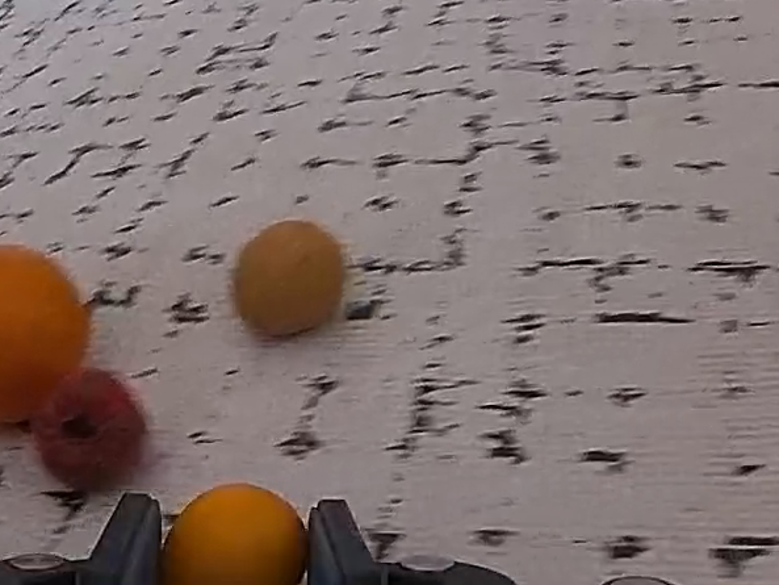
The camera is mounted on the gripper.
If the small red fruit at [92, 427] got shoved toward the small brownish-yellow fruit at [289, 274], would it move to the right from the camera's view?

yes

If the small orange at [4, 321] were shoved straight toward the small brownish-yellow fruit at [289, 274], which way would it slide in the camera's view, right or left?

right

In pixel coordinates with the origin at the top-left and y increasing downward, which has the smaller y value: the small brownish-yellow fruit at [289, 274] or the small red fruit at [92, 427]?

the small brownish-yellow fruit

